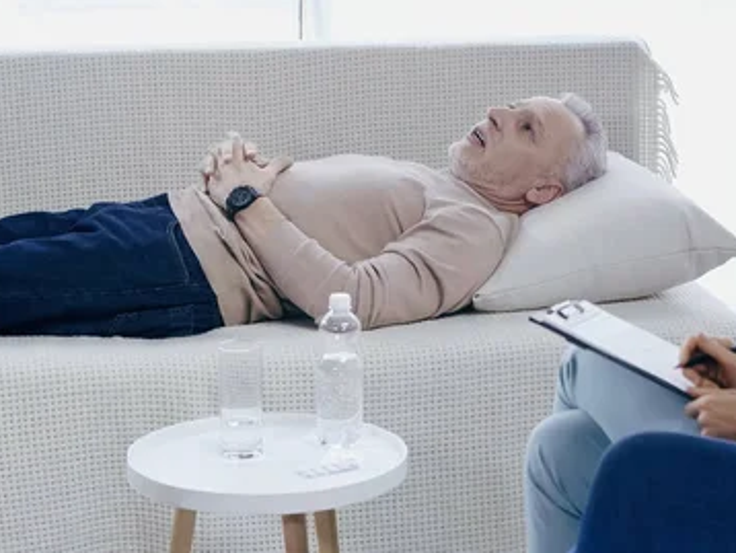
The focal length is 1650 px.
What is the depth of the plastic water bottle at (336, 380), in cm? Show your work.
Opposite edges: (339, 291), (339, 449)
Physical size ≈ 20.4 cm
Size in pixels = 449 − 291 = 158 px
Distance from the camera = focal length × physical size / size in pixels = 1650 × 20.4 / 158 = 213.0 cm
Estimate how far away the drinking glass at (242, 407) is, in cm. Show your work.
Opposite edges: (238, 340), (240, 459)
Physical size ≈ 15.2 cm
Size in pixels = √((240 − 238)² + (459 − 340)²) = 119 px
Distance from the camera = focal length × physical size / size in pixels = 1650 × 15.2 / 119 = 210.8 cm
